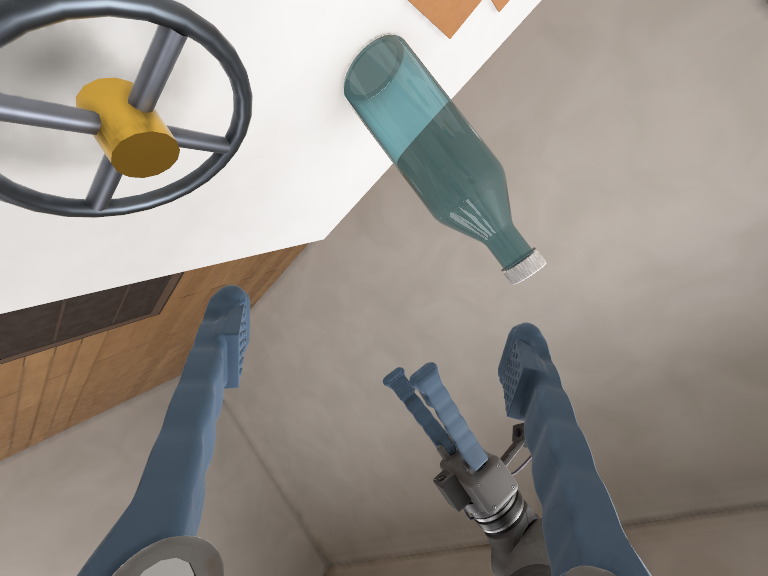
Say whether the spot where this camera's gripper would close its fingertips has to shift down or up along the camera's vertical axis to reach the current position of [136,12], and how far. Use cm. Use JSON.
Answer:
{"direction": "up", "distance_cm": 14.0}

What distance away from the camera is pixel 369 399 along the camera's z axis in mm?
3238

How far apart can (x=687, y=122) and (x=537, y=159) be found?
2.195ft

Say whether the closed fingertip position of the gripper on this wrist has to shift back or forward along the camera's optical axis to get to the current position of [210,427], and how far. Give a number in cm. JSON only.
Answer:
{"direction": "back", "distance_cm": 7.7}

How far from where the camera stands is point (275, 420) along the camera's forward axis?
4.099 metres

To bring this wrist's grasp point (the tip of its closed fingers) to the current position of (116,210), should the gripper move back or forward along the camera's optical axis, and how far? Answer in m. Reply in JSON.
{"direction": "forward", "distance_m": 0.065}

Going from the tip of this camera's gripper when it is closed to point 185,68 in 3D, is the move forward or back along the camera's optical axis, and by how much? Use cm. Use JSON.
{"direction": "forward", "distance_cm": 8.1}

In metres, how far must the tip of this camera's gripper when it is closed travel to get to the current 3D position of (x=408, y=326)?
2.652

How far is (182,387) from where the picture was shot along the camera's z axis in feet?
0.335

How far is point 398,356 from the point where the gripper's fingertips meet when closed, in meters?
2.817

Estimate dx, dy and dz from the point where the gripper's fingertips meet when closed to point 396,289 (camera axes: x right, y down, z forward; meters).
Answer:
(0.101, -0.010, 2.594)

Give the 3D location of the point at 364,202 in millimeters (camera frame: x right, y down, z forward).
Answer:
(-151, -661, 2706)

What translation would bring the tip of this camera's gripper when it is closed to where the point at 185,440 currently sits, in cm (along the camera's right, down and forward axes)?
(-4.6, 1.5, -9.0)

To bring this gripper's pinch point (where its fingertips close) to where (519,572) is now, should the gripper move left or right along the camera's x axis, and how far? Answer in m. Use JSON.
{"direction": "right", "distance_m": 0.130}

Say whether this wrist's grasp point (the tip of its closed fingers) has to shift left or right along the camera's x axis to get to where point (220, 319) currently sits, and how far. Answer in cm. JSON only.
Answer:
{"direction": "left", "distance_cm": 6.3}

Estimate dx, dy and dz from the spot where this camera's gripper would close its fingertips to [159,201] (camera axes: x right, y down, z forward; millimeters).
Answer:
(-164, -86, 83)

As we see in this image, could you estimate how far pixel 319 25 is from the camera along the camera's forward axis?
0.969 ft

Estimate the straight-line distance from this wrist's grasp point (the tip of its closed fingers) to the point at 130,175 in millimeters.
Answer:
171

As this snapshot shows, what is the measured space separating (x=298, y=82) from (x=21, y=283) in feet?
1.089

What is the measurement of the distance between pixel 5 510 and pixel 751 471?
5363mm
